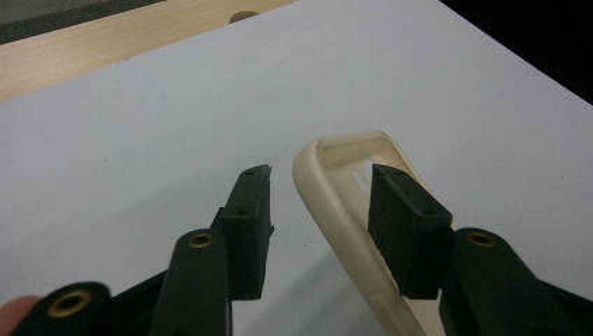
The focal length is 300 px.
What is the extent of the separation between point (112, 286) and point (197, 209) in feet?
0.231

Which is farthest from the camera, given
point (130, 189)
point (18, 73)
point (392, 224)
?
point (18, 73)

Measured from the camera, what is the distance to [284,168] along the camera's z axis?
0.827ft

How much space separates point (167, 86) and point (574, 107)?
435 millimetres

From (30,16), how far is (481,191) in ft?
5.499

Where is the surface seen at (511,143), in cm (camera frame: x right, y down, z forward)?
(21.5, -2.5, 30.2)

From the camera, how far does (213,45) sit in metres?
0.310

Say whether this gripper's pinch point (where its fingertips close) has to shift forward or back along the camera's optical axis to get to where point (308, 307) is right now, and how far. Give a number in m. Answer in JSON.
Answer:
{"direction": "forward", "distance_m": 0.088}

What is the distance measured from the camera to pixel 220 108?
0.895 feet

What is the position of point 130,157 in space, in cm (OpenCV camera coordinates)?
(-12.9, -0.8, 23.5)

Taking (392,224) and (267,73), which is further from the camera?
(267,73)

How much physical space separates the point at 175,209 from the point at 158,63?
0.152 metres

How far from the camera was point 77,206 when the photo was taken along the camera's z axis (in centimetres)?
21.0

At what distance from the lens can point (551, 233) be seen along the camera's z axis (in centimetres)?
25.7

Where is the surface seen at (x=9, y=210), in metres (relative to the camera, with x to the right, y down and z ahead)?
(-0.192, 0.028, 0.201)

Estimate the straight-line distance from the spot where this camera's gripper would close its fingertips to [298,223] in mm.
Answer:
122

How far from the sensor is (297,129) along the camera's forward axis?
0.900ft

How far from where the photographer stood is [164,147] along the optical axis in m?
0.244

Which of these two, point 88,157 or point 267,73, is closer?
point 88,157

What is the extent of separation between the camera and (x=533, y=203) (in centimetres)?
26.9

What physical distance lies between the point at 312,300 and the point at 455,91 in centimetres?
26.7

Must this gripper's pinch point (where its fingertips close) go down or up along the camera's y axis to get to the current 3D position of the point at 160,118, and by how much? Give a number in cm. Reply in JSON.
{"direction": "up", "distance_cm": 5.0}

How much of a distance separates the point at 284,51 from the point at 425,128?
0.543 feet

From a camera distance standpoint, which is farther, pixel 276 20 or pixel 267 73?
pixel 276 20

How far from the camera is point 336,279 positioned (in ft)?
0.701

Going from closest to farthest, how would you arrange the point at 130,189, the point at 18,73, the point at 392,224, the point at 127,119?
1. the point at 392,224
2. the point at 130,189
3. the point at 127,119
4. the point at 18,73

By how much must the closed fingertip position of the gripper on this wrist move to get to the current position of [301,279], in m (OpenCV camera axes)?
(-0.006, 0.069, 0.096)
